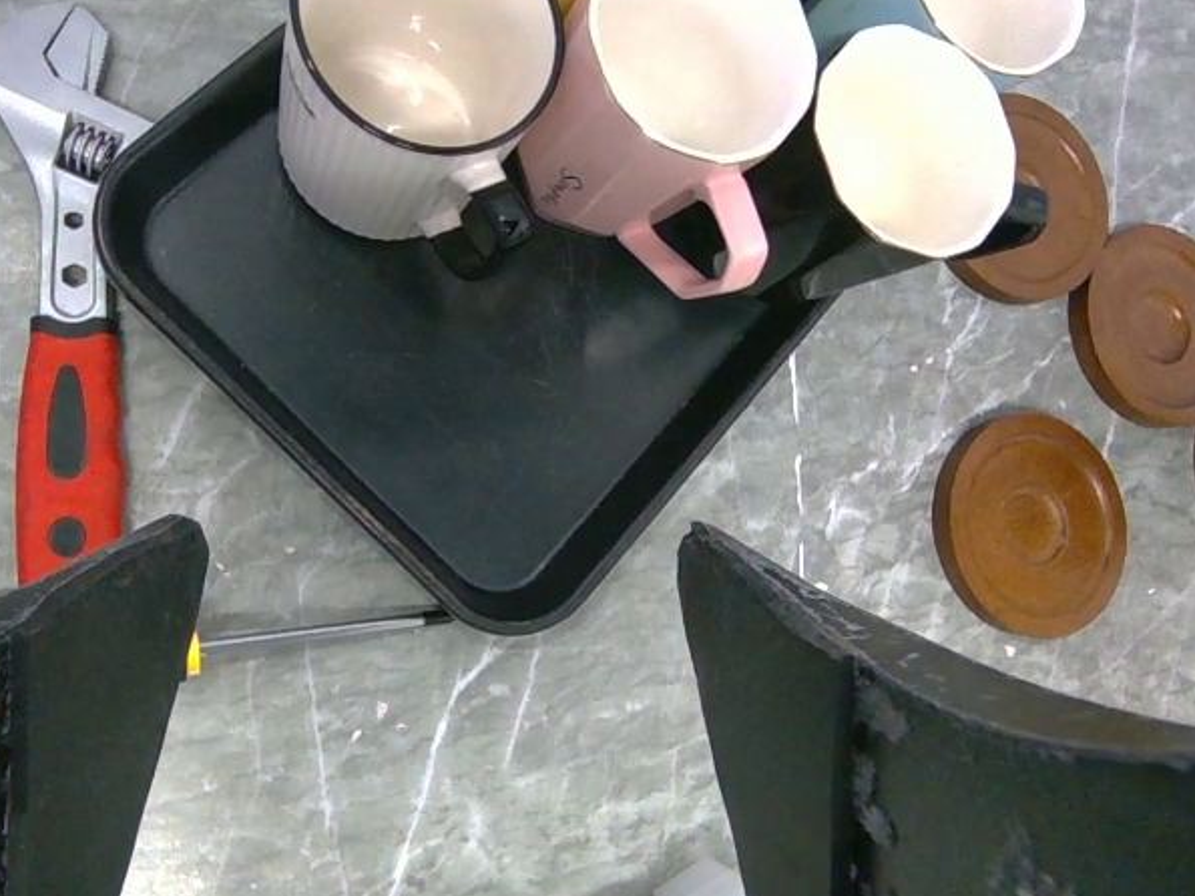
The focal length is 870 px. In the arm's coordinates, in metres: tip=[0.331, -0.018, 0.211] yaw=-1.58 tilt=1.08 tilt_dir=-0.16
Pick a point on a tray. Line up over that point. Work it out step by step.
Tray: at (501, 408)
Spot straight below the gripper: (319, 562)
Gap right in the picture ~ 0.072 m
Gap up in the picture ~ 0.065 m
Picture right, in the arm's axes = (cos(yaw), sin(yaw)) = (cos(-1.58), sin(-1.58)) = (-0.009, -1.000)
Picture up, in the arm's axes = (-sin(yaw), cos(yaw)) = (1.000, -0.009)
Move = gap right * picture right + gap up * picture up = 0.072 * (-0.009, -1.000) + 0.065 * (1.000, -0.009) = (0.064, -0.073) m
Goal = tip + move = (0.331, -0.018) + (0.064, -0.073) = (0.395, -0.091) m
Length of the move = sqrt(0.064**2 + (-0.073)**2) = 0.097 m
Lined up to begin with (within 0.02 m)? 0.097 >= 0.02, so no
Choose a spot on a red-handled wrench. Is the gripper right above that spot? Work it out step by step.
Red-handled wrench: at (45, 55)
Spot straight below the gripper: (319, 562)
Gap right in the picture ~ -0.111 m
Gap up in the picture ~ 0.184 m
Picture right, in the arm's axes = (cos(yaw), sin(yaw)) = (cos(-1.58), sin(-1.58)) = (-0.009, -1.000)
Picture up, in the arm's axes = (-sin(yaw), cos(yaw)) = (1.000, -0.009)
Move = gap right * picture right + gap up * picture up = -0.111 * (-0.009, -1.000) + 0.184 * (1.000, -0.009) = (0.185, 0.109) m
Goal = tip + move = (0.331, -0.018) + (0.185, 0.109) = (0.516, 0.091) m
Length of the move = sqrt(0.185**2 + 0.109**2) = 0.215 m
Lined up (within 0.02 m)? 0.215 >= 0.02, so no
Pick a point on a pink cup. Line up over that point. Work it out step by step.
Pink cup: at (689, 65)
Spot straight below the gripper: (319, 562)
Gap right in the picture ~ 0.107 m
Gap up in the picture ~ 0.166 m
Picture right, in the arm's axes = (cos(yaw), sin(yaw)) = (cos(-1.58), sin(-1.58)) = (-0.009, -1.000)
Picture up, in the arm's axes = (-sin(yaw), cos(yaw)) = (1.000, -0.009)
Move = gap right * picture right + gap up * picture up = 0.107 * (-0.009, -1.000) + 0.166 * (1.000, -0.009) = (0.165, -0.108) m
Goal = tip + move = (0.331, -0.018) + (0.165, -0.108) = (0.496, -0.126) m
Length of the move = sqrt(0.165**2 + (-0.108)**2) = 0.197 m
Lined up to begin with (within 0.02 m)? 0.197 >= 0.02, so no
